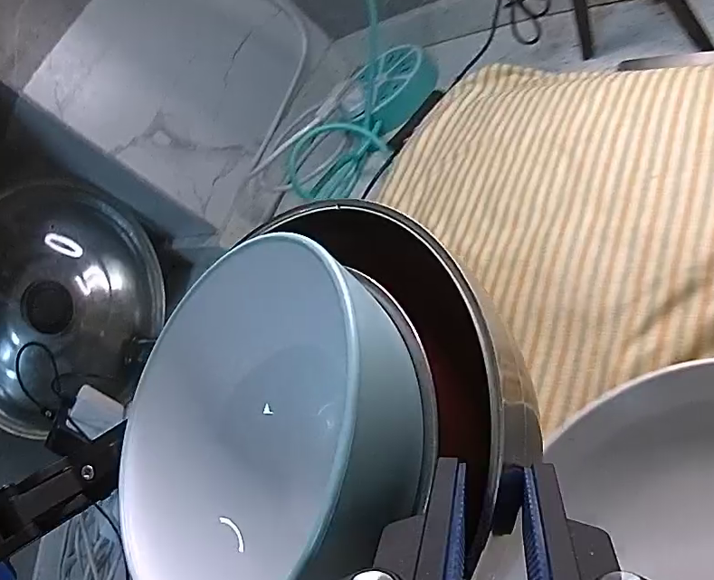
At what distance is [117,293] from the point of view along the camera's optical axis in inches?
25.71

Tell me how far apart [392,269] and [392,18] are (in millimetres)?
544

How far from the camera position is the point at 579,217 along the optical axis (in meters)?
0.30

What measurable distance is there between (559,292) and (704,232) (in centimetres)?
8.3

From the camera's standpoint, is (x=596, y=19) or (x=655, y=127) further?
(x=596, y=19)

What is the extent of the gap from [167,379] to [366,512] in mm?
94

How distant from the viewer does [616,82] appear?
1.093 feet

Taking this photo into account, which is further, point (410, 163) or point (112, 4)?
point (112, 4)

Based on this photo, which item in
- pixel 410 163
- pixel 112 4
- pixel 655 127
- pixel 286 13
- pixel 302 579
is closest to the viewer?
pixel 302 579

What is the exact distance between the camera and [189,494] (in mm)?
150

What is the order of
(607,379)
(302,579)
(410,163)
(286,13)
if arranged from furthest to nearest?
(286,13), (410,163), (607,379), (302,579)

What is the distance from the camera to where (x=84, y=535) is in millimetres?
582

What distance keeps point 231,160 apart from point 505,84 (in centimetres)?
31.8

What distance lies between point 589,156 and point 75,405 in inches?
20.29

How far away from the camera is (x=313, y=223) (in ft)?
0.56

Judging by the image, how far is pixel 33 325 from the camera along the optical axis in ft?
1.83

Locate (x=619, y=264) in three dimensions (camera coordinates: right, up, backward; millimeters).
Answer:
(132, 15, -264)

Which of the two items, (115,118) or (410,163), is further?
(115,118)

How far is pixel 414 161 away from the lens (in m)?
0.42

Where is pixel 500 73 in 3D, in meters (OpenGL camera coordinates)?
(0.111, 0.181, -0.430)

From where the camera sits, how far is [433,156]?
0.41 metres

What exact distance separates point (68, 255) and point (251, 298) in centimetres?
59.4

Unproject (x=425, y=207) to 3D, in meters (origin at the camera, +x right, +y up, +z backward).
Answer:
(0.048, 0.059, -0.394)
